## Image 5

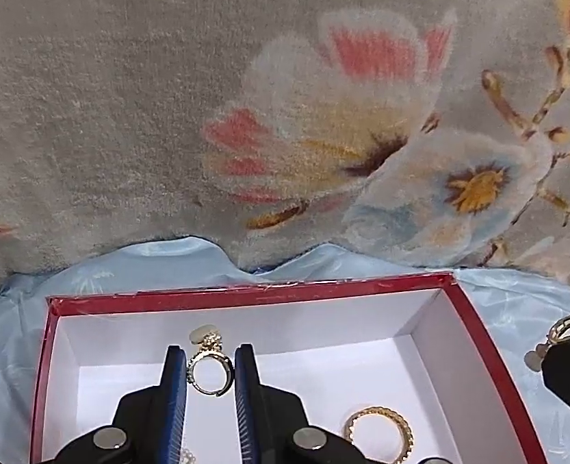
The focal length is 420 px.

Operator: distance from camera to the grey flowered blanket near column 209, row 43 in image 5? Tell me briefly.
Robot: It's 9.6 in away.
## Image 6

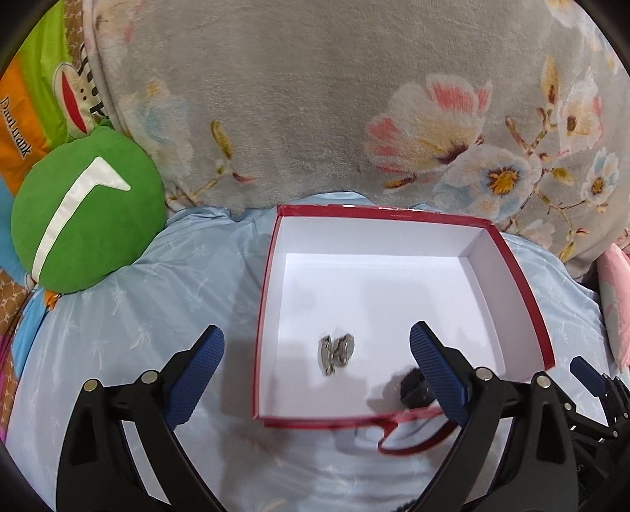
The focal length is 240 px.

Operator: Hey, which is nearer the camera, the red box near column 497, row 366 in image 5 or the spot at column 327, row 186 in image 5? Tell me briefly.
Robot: The red box near column 497, row 366 in image 5 sits closer.
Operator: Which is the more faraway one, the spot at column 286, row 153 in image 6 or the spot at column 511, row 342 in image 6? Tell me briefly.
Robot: The spot at column 286, row 153 in image 6, I'd say.
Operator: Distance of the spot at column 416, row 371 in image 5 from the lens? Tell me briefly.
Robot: It's about 14.8 in away.
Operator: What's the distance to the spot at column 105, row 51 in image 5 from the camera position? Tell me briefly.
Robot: That's 9.2 in.
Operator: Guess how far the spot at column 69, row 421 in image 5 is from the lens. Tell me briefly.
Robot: I'd estimate 10.2 in.
